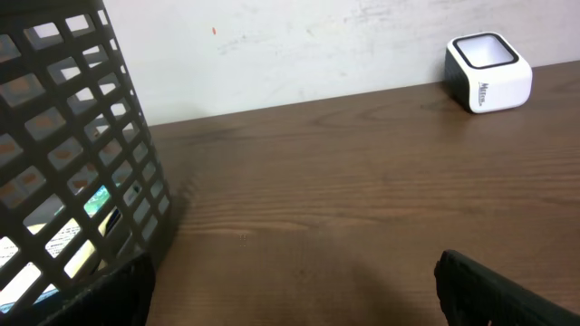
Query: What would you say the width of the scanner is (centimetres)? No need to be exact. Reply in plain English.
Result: It measures about 13 cm.
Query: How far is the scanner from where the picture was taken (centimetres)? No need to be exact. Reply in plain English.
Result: Around 42 cm.
